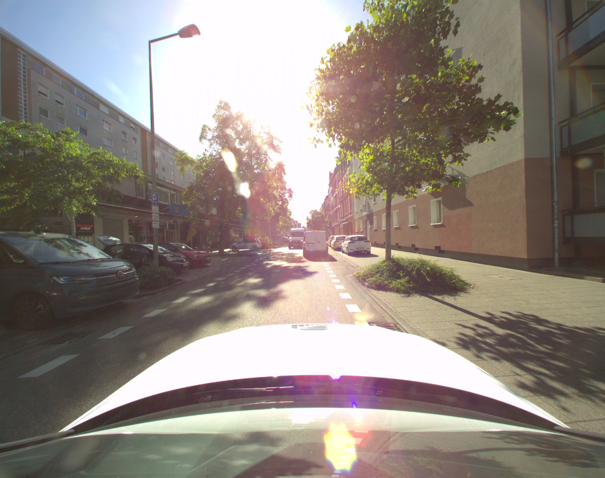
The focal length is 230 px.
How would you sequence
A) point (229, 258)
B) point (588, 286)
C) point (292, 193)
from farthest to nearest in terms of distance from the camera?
point (292, 193) → point (229, 258) → point (588, 286)

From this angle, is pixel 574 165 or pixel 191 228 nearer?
pixel 574 165

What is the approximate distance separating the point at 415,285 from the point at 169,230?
964 inches

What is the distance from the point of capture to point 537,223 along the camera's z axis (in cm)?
745

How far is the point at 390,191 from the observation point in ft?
21.7

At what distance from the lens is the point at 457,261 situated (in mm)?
10607

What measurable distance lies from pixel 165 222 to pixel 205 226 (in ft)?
37.4

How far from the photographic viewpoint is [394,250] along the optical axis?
1875 cm

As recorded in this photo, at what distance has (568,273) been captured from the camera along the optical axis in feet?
21.2

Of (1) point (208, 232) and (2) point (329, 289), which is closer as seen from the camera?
(2) point (329, 289)

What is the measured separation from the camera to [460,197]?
1057 cm

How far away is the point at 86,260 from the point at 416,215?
15.7 m

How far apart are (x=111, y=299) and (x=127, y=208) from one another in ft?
42.4

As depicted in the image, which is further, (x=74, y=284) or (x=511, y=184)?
(x=511, y=184)

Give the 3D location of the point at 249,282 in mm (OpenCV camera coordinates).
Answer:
(-2013, 1548, 7920)

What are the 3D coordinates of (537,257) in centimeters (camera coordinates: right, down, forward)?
(780, 67, 764)

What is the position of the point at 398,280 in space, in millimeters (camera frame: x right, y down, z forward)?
(2455, 1119, 6048)

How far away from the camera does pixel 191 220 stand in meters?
23.2

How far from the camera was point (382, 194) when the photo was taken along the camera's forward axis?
8.44 metres

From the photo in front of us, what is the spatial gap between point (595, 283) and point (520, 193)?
10.6 ft

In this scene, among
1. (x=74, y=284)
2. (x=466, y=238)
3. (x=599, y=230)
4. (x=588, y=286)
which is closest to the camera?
(x=74, y=284)

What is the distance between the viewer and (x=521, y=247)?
25.0ft

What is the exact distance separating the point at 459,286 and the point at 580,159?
21.5 ft
